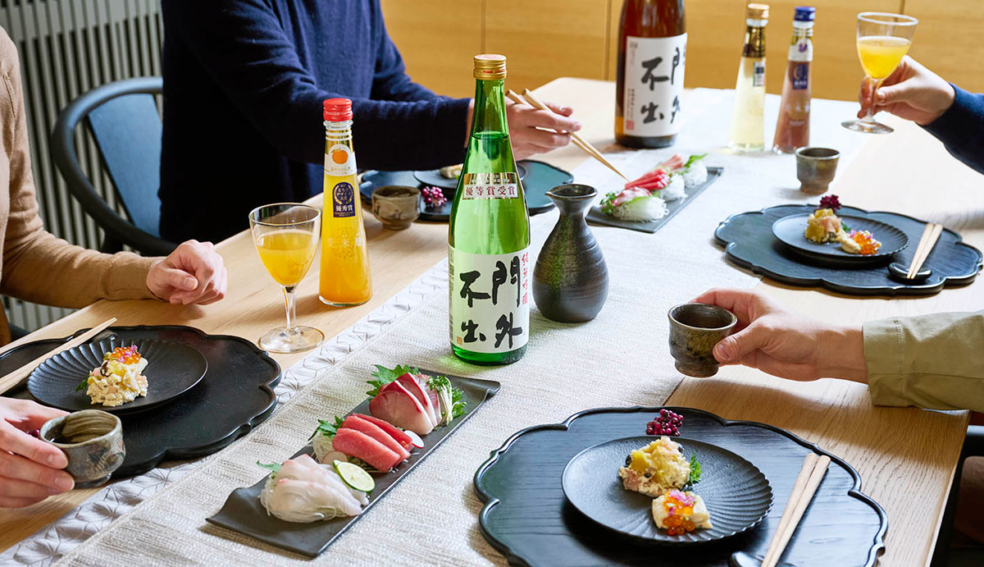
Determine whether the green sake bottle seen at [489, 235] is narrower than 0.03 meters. nope
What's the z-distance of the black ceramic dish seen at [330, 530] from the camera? about 1.2 meters
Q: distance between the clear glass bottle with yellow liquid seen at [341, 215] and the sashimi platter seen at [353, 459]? about 0.4 meters
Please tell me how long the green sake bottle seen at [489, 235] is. about 0.3 meters
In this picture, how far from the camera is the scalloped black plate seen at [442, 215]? about 1.9 meters
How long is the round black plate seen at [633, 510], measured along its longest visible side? about 0.2 meters
